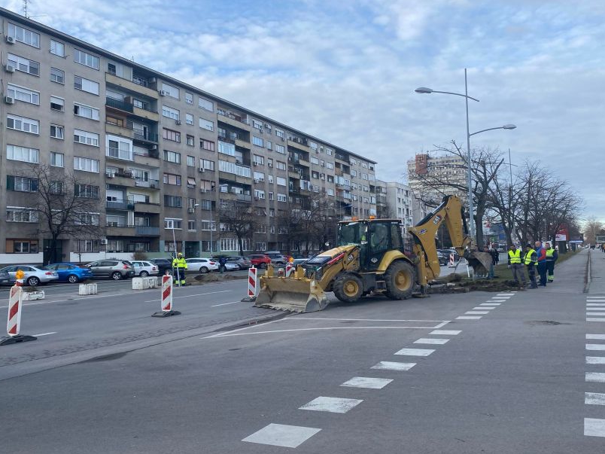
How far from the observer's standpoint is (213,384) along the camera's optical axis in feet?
23.8

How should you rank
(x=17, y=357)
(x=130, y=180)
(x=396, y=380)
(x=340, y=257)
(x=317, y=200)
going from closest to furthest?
(x=396, y=380) < (x=17, y=357) < (x=340, y=257) < (x=130, y=180) < (x=317, y=200)

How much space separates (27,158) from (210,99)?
28.4m

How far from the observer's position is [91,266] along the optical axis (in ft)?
136

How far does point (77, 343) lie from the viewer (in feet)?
37.9

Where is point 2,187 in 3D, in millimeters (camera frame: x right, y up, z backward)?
(-24020, 3198, -44651)

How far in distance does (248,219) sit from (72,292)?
38.2m

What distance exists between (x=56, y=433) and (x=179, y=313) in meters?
10.8

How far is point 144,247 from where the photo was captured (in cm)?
5996

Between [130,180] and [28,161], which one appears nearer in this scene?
[28,161]

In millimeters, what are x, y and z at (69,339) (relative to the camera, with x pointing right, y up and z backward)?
(-5041, -2442, -12069)

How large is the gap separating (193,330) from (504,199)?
105 feet

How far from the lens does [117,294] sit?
2541 cm

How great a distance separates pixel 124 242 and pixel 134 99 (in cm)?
1541

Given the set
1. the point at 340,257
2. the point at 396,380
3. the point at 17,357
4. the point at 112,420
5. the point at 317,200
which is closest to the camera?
the point at 112,420

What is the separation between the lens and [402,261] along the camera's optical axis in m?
17.9

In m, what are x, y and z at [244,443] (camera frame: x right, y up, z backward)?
(-0.51, -1.91, -4.91)

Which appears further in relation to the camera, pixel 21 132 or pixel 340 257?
pixel 21 132

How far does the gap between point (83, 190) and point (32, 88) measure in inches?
383

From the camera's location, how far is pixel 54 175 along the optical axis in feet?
152

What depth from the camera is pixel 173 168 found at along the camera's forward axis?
2510 inches

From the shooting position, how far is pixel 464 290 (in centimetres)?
2012

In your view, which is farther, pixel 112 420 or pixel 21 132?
pixel 21 132
